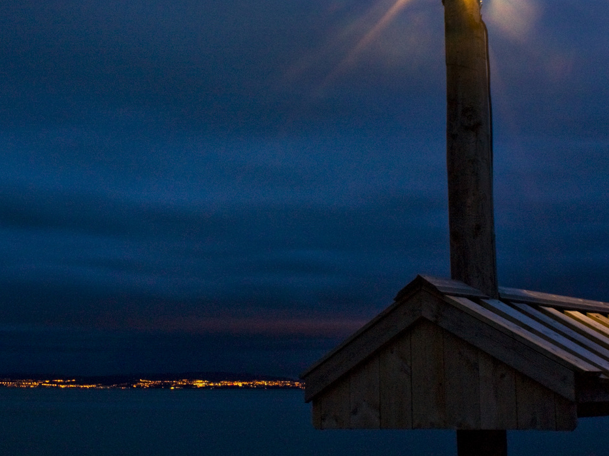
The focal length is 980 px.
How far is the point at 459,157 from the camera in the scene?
778cm

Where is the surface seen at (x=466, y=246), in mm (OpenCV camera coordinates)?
(1253, 145, 7712)

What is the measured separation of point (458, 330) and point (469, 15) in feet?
8.86

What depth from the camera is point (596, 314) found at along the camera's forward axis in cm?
904

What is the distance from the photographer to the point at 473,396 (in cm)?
676

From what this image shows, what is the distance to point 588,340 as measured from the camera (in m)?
7.53

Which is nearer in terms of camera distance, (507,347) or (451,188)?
(507,347)

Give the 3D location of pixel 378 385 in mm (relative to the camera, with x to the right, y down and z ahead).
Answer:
(525, 1136, 7142)

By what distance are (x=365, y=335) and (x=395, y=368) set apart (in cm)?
31

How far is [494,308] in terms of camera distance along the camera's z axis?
23.5 ft

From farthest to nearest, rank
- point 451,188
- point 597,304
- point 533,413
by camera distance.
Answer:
point 597,304, point 451,188, point 533,413

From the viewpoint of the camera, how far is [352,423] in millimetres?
7224

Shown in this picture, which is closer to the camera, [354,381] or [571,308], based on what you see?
[354,381]

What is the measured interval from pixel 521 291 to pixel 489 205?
945 millimetres

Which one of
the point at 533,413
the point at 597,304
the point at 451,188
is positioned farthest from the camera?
the point at 597,304

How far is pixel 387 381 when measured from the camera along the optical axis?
23.3ft

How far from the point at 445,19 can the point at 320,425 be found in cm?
339

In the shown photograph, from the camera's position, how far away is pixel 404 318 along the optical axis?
696cm

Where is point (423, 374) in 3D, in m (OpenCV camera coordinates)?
(0.82, 1.03, 6.95)

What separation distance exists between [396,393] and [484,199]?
173 cm

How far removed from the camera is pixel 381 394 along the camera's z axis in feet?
23.4

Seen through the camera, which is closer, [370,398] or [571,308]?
[370,398]

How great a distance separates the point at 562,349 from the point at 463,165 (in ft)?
5.59
